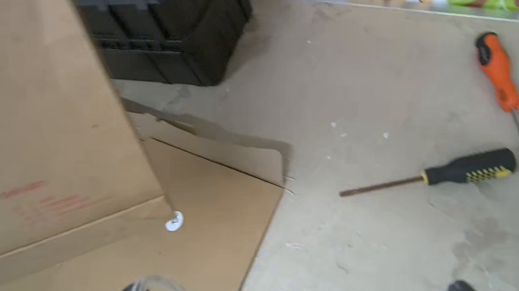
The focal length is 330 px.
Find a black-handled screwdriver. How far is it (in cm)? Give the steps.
Position in the image: (488, 165)
Opposite edges: (341, 196), (515, 160)
Size in pixels = sqrt((515 - 341)^2 + (196 - 160)^2) = 178 px
True size ≈ 18.9 cm
Distance = focal length * true size / size in pixels = 330 * 18.9 / 178 = 35.0 cm
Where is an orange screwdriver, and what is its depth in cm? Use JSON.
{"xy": [495, 60], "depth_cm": 42.0}
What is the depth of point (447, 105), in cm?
43.5
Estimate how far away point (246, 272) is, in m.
0.38
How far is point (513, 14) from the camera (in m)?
0.51
